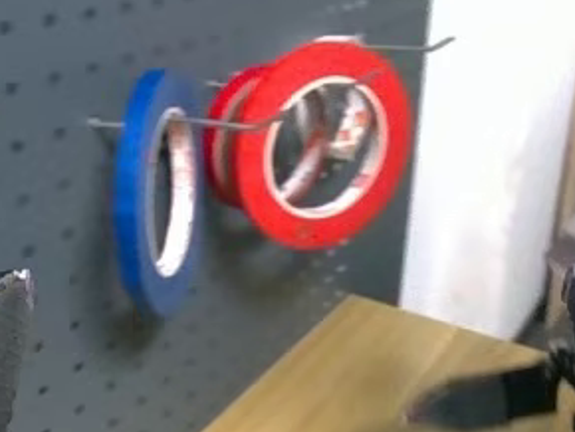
pixel <349, 294> distance from viewpoint = 70.2 centimetres
estimated depth of pixel <387, 88> = 47.3 centimetres
viewer distance to pixel <193, 173> = 39.5 centimetres
